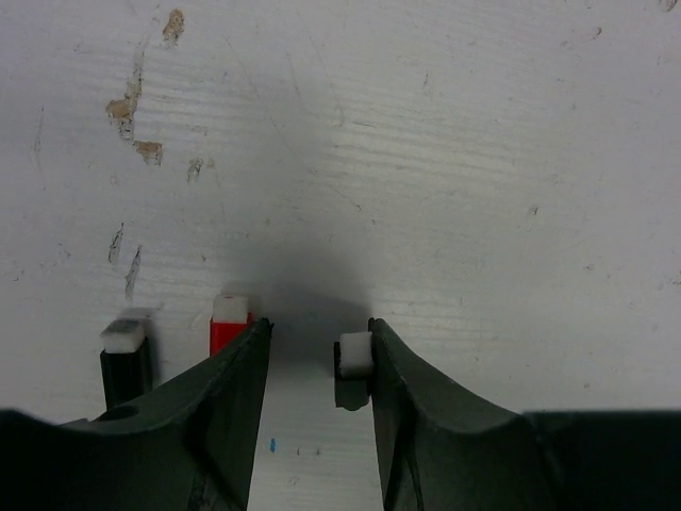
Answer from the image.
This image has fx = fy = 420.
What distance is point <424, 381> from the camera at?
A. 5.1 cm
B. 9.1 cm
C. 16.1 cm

B. 9.1 cm

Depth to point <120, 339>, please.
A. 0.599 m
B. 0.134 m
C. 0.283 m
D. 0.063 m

B. 0.134 m

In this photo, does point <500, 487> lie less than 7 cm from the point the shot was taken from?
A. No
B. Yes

B. Yes

